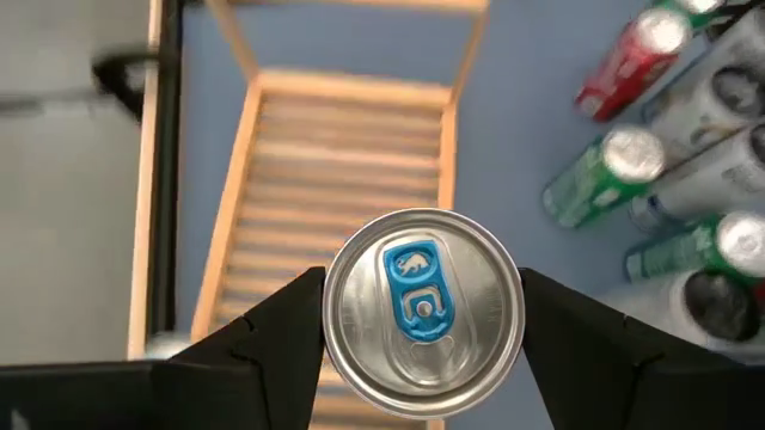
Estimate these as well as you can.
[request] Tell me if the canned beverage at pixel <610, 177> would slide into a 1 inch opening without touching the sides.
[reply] nope
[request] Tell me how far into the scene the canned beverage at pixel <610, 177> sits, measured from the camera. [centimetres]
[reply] 34.4
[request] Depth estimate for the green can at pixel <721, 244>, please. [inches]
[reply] 12.8
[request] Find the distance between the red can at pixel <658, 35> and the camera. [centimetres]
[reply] 40.6
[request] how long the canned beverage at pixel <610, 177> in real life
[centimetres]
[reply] 12.1
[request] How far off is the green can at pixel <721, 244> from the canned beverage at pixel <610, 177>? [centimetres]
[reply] 10.4
